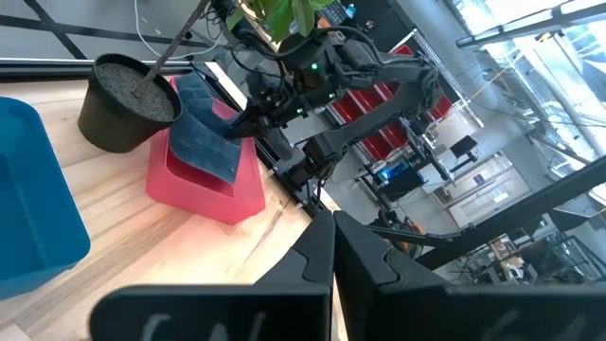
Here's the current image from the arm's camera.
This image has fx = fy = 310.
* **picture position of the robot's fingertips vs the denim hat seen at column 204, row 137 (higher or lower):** lower
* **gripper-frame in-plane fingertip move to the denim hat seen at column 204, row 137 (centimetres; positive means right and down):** -17.8, 6.2
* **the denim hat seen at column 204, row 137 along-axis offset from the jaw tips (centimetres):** 40.1
